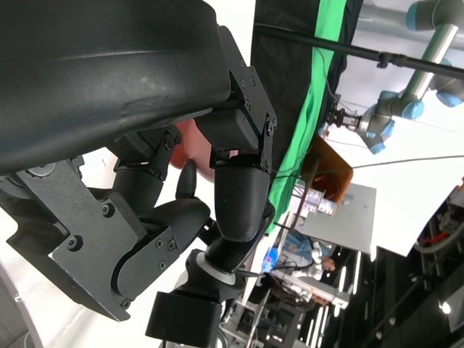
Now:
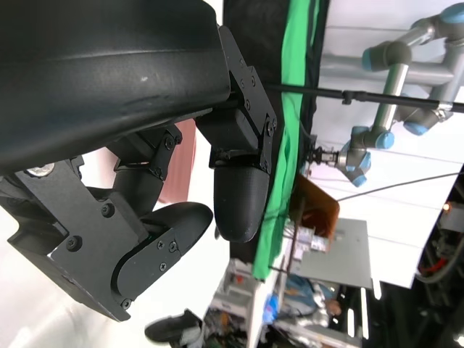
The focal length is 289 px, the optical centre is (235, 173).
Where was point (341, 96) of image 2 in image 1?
[377, 59]
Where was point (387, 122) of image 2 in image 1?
[420, 90]
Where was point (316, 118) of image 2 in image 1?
[344, 77]
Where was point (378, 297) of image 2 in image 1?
[372, 260]
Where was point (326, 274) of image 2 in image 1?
[328, 235]
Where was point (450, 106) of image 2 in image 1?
out of view
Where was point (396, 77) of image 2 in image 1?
[441, 39]
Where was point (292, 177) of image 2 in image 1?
[309, 138]
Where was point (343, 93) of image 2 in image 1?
[380, 55]
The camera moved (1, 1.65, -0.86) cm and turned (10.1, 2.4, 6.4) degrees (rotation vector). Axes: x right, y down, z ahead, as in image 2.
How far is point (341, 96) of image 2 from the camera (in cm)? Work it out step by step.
Match in image 1: (377, 59)
Lens distortion: small
With the camera's turn undone = (377, 59) rotated by (-10.1, -2.4, -6.4) degrees = (345, 103)
Disparity in y = 103 - 96 = 7 px, too small to triangulate
Depth ≈ 81.1 cm
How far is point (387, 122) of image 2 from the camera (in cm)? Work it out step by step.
Match in image 1: (420, 90)
Lens distortion: small
With the camera's turn undone = (420, 90) rotated by (-10.1, -2.4, -6.4) degrees = (390, 126)
Disparity in y = 126 - 122 = 4 px, too small to triangulate
Depth ≈ 118.8 cm
